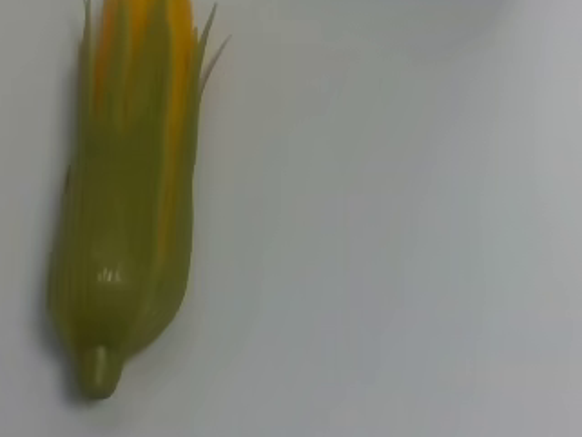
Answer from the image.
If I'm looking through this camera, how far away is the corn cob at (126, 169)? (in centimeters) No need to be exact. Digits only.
38

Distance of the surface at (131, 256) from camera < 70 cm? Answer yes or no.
yes

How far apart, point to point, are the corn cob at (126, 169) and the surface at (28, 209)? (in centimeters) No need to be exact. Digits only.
6

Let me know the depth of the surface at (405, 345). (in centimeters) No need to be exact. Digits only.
39

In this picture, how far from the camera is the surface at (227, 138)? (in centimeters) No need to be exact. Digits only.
44

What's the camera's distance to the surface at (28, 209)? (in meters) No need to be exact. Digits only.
0.43

